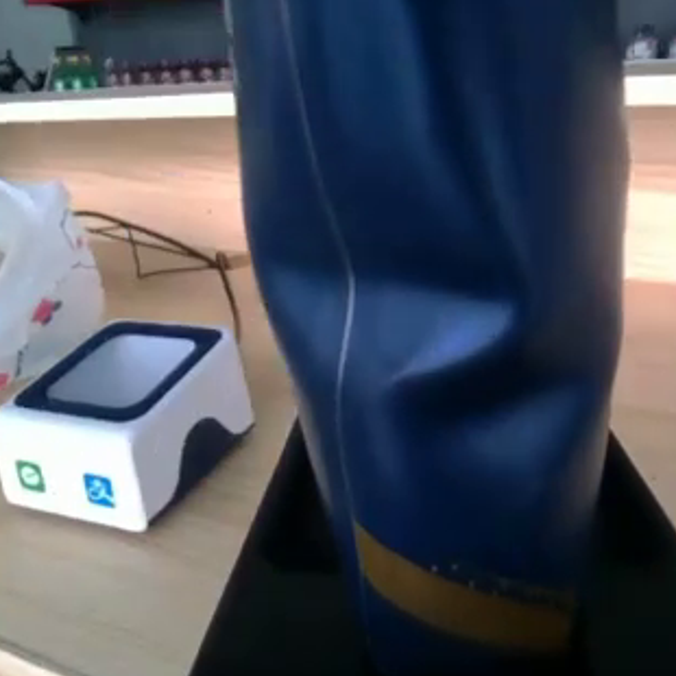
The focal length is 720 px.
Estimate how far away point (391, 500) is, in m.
0.063
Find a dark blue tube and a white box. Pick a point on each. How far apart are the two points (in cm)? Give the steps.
Dark blue tube: at (417, 166), depth ≈ 5.0 cm
White box: at (121, 426), depth ≈ 37.2 cm
Offset across the image ≈ 14.7 cm
Depth offset = 37.2 - 5.0 = 32.2 cm
Straight-line distance = √(offset across the image² + depth offset²) = √(14.7² + 32.2²) = 35.4 cm
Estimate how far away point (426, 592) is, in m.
0.067
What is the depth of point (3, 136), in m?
0.997
